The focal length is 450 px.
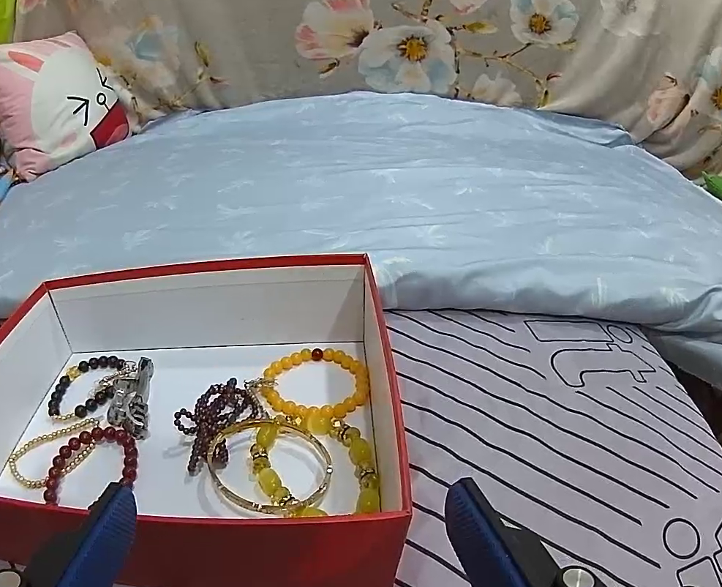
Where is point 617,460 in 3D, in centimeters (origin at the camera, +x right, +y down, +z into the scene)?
(15.0, 8.6, 21.6)

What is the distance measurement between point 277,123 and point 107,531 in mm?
883

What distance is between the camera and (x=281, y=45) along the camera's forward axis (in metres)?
0.93

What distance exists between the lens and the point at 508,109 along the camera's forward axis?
99.0cm

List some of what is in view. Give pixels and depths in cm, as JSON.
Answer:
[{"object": "red box", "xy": [216, 548], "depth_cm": 12.7}]

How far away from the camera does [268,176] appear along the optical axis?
1.769ft

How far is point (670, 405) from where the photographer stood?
0.26 meters

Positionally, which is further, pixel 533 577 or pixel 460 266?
pixel 460 266

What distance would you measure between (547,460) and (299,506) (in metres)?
0.13

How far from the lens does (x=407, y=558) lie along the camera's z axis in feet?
0.56

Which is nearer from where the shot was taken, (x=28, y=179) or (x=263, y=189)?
(x=263, y=189)

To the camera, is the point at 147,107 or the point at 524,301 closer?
the point at 524,301

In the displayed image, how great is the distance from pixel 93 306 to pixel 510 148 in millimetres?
706

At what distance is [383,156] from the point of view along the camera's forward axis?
624 millimetres

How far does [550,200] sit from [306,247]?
12.70 inches

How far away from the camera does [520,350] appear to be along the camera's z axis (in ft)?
0.99

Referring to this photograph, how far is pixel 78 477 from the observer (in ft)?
0.64

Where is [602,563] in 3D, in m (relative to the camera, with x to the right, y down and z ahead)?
(0.119, 0.117, 0.163)
